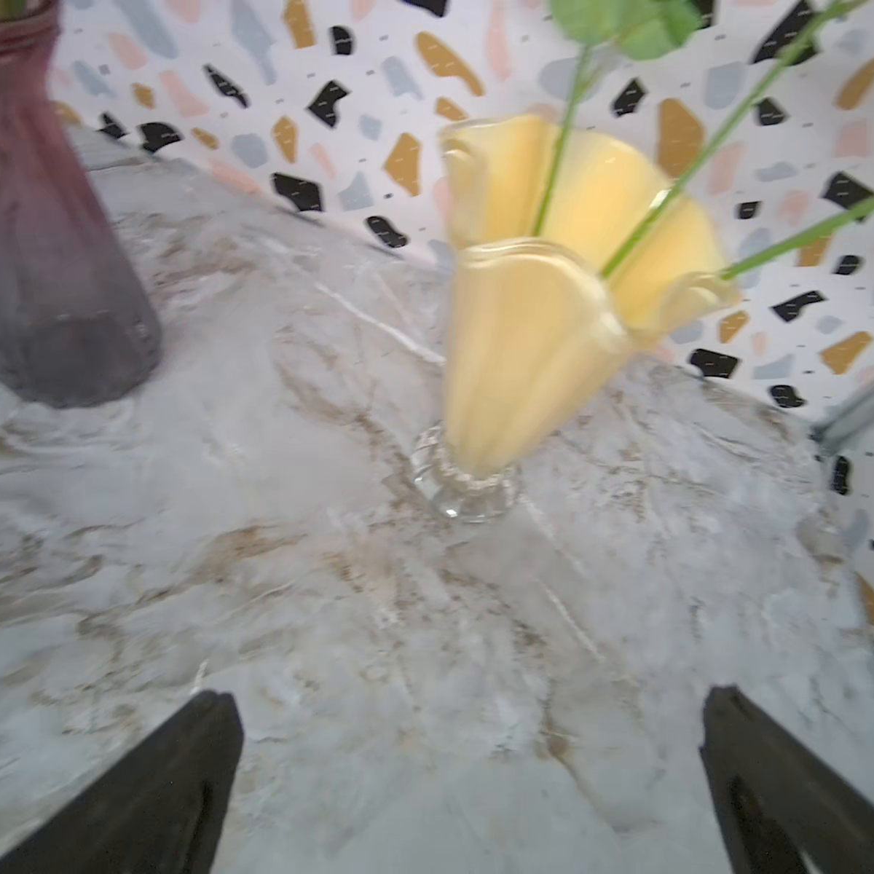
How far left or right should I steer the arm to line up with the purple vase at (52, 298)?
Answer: 243 millimetres to the left
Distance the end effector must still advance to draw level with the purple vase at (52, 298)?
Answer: 219 millimetres
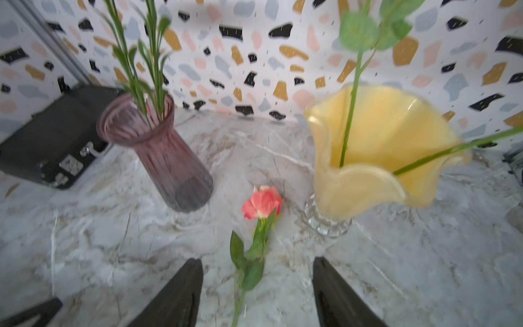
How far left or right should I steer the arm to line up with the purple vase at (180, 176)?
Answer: 133 millimetres to the left
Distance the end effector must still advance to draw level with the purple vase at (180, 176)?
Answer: 206 millimetres
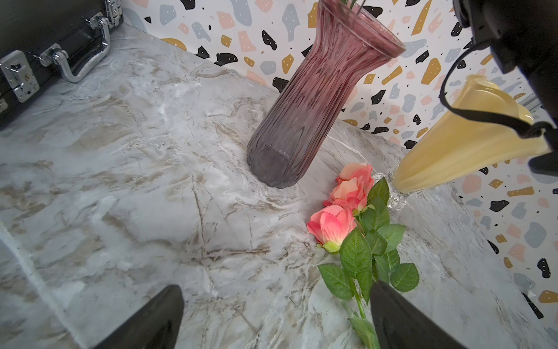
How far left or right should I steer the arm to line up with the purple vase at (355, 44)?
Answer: 69 millimetres to the right
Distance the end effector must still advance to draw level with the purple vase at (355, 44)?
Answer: 139 millimetres
